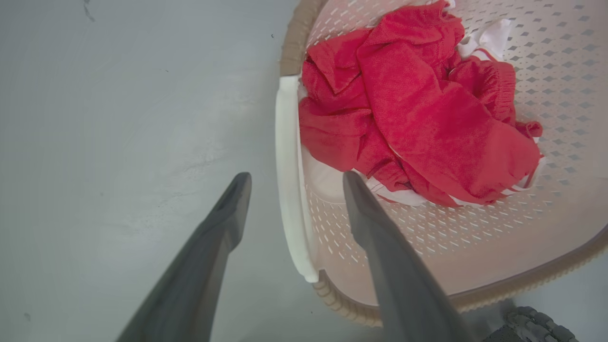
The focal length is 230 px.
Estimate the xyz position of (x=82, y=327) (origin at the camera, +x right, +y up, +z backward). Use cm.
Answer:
(-31.0, -23.2, -30.3)

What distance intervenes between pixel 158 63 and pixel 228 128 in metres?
0.097

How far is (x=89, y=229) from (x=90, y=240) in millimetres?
15

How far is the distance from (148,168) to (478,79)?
382 mm

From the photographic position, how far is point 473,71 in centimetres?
25.0

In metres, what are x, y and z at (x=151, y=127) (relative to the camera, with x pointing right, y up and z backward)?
(-0.168, 0.039, -0.256)

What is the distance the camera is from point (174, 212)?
286 millimetres

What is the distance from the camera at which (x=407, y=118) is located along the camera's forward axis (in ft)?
0.806

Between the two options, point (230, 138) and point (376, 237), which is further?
point (230, 138)

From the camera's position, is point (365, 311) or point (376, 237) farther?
point (365, 311)

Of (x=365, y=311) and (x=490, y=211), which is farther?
(x=490, y=211)

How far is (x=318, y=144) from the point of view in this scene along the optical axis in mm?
271

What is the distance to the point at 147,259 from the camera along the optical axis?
0.295 metres

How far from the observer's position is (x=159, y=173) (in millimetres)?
271

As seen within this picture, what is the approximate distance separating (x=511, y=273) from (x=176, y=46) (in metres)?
0.384

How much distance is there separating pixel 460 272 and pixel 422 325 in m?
0.210

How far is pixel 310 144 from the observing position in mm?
278

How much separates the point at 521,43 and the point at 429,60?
116 mm

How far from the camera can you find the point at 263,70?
0.834 feet

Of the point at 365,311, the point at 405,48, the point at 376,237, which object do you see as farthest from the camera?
the point at 405,48

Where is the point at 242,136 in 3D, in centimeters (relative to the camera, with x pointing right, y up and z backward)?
(-7.1, 3.1, -27.2)

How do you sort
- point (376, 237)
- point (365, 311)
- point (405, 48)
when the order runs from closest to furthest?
point (376, 237), point (365, 311), point (405, 48)

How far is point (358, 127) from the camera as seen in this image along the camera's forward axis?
0.813ft
